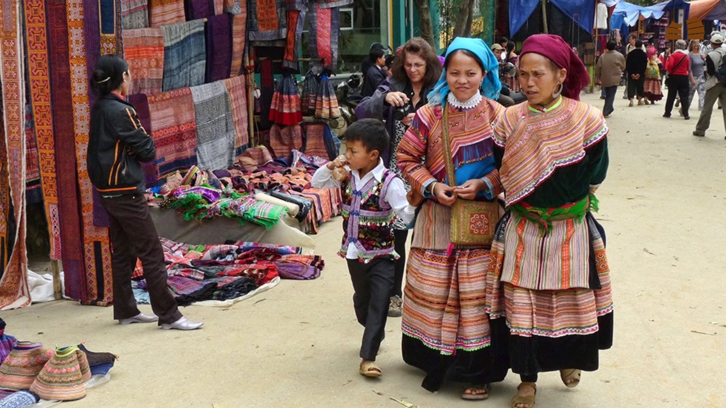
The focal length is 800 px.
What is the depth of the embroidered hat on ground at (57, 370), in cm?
379.5
